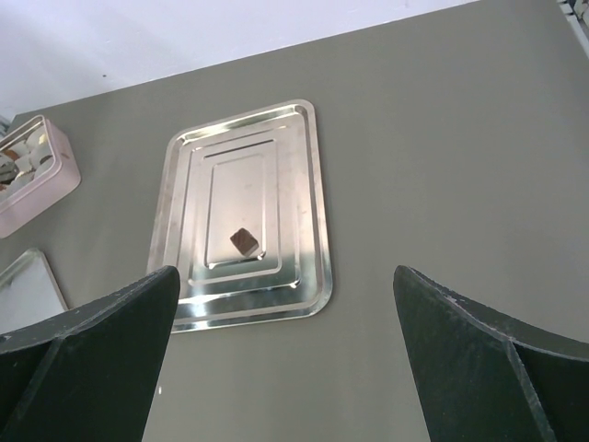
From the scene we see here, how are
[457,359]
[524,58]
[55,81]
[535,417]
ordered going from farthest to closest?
[55,81], [524,58], [457,359], [535,417]

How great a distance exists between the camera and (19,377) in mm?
62

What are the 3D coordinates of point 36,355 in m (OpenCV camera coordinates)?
(-0.048, 0.024, 0.066)

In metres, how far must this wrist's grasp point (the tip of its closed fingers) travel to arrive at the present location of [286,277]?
0.300

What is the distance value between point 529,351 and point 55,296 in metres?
0.620

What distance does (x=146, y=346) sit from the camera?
115 millimetres

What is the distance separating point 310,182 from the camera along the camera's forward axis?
1.646 feet

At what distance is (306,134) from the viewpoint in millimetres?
545

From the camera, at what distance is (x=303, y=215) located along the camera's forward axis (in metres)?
0.481

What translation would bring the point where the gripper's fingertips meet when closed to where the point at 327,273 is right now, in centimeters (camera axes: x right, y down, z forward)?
(4.2, 3.8, 27.9)

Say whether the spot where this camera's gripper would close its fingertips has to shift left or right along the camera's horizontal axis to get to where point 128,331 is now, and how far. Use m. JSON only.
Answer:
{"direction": "left", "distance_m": 0.044}

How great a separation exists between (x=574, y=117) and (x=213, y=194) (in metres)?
0.485

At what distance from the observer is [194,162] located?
58.8cm

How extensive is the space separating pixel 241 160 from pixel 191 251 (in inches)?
6.32

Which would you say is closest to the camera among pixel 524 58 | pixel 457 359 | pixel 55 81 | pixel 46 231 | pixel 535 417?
pixel 535 417

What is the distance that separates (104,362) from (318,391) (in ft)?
1.064

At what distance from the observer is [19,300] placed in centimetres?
55.4

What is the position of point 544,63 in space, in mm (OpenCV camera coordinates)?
(340, -219, 486)

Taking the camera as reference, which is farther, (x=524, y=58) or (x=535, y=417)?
(x=524, y=58)

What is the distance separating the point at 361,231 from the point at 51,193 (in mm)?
547

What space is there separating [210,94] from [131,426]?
0.643 meters

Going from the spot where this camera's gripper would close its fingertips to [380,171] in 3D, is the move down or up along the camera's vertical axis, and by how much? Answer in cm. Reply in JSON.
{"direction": "up", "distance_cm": 9.0}

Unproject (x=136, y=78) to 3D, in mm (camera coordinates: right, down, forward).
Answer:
(-329, -303, 745)

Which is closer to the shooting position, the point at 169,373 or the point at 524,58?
the point at 169,373

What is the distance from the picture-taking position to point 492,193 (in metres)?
0.419

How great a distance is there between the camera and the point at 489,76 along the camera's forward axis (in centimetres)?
50.1

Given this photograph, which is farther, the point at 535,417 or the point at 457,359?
the point at 457,359
